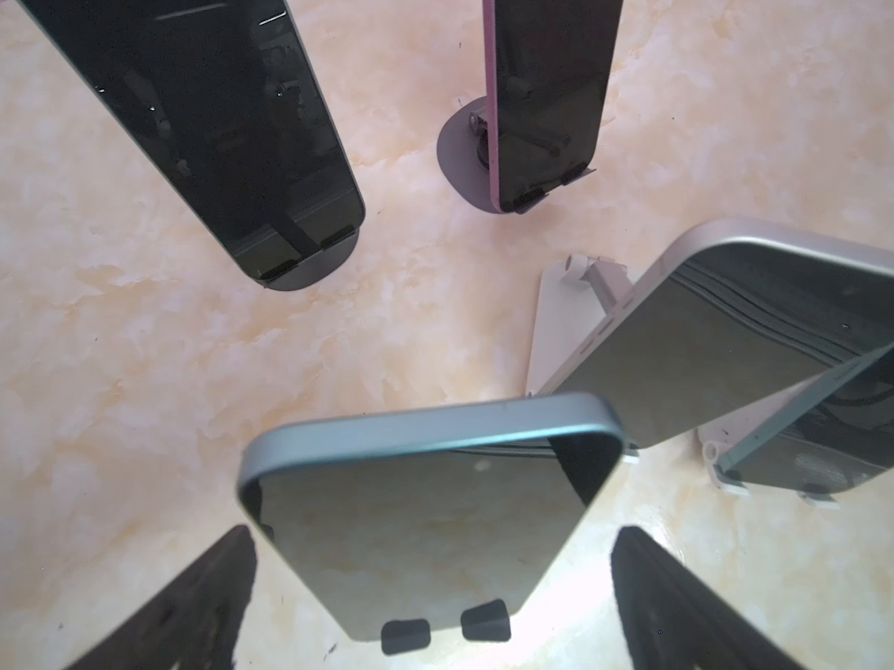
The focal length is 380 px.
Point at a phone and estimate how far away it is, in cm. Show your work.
Pixel: (197, 68)
Edge pixels: (148, 155), (297, 32)
Span in pixels = √((297 - 148)² + (155 - 32)²) = 193 px
Actual span ≈ 7.1 cm
Depth = focal length × actual span / span in pixels = 380 × 7.1 / 193 = 14.0 cm
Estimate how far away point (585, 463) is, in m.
0.071
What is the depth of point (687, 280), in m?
0.103
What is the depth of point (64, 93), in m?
0.263
